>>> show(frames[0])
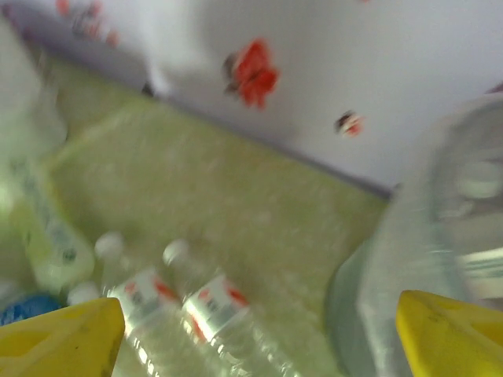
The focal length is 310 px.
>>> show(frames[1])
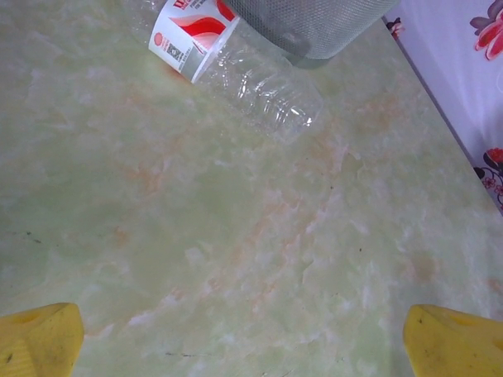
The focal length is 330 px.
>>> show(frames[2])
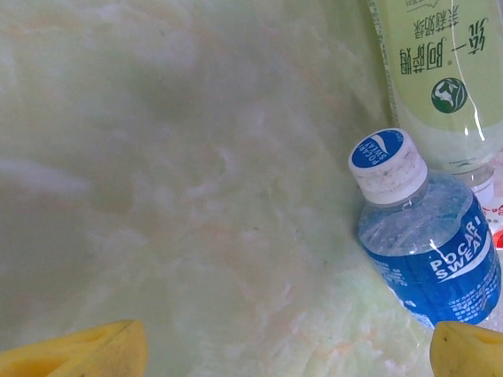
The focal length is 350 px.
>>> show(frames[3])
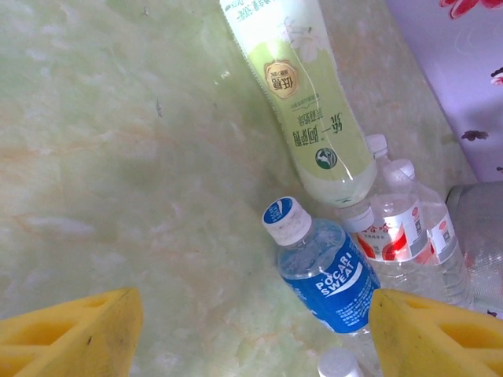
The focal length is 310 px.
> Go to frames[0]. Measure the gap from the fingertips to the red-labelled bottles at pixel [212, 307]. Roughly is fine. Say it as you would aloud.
Twenty-six centimetres.
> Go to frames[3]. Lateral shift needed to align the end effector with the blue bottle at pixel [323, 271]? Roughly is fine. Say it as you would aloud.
Right by five centimetres.
